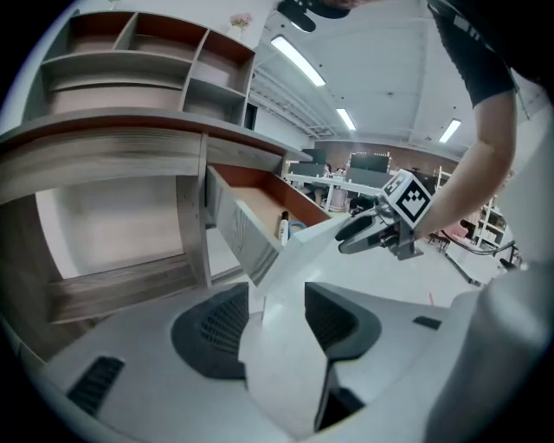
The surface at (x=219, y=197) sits 177 mm from the camera.
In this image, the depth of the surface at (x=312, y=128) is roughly 3788 mm.
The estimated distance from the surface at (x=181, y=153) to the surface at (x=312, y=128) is 4895 mm.
